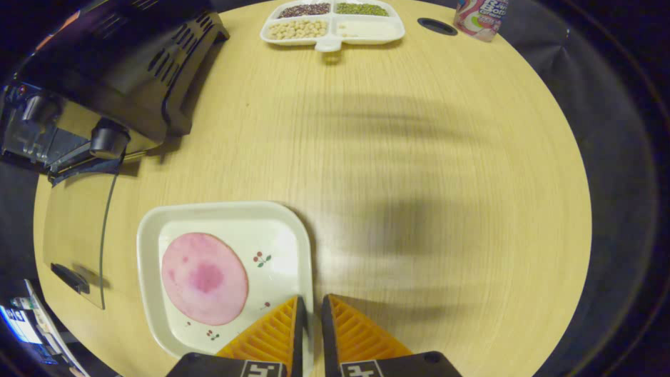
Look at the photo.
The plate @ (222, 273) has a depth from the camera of 0.134 m.
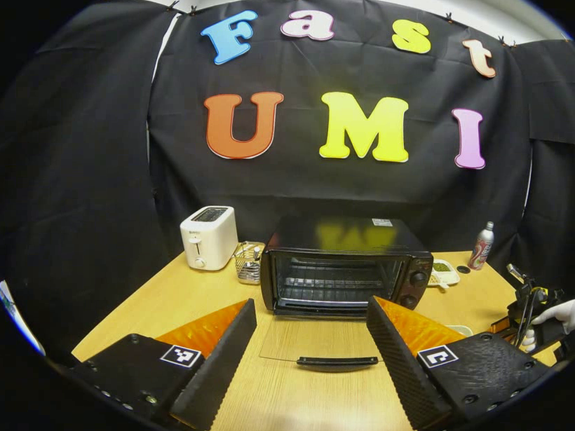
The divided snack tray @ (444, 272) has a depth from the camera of 0.521 m.
